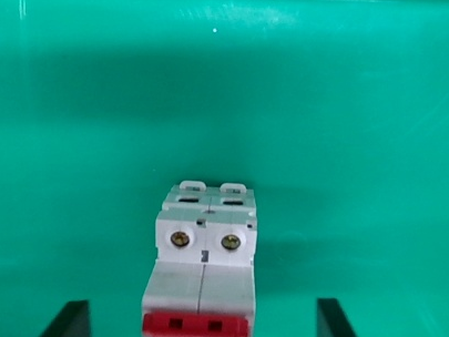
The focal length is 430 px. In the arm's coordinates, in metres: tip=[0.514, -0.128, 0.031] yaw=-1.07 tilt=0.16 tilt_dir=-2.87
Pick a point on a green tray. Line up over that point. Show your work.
Green tray: pixel (405, 109)
Going straight down, the gripper lands at: (202, 310)
Error right in the picture: about 0.082 m
Error up in the picture: about 0.073 m
Picture right, in the arm's axes = (cos(yaw), sin(yaw)) = (cos(-1.07), sin(-1.07)) = (0.480, -0.877)
Picture up, in the arm's axes = (-sin(yaw), cos(yaw)) = (0.877, 0.480)
Move = error right * picture right + error up * picture up = 0.082 * (0.480, -0.877) + 0.073 * (0.877, 0.480) = (0.103, -0.037) m
Goal = tip + move = (0.514, -0.128) + (0.103, -0.037) = (0.617, -0.165) m
Length of the move = sqrt(0.103^2 + (-0.037)^2) = 0.109 m
Already lined up (within 0.02 m)? 0.109 >= 0.02, so no
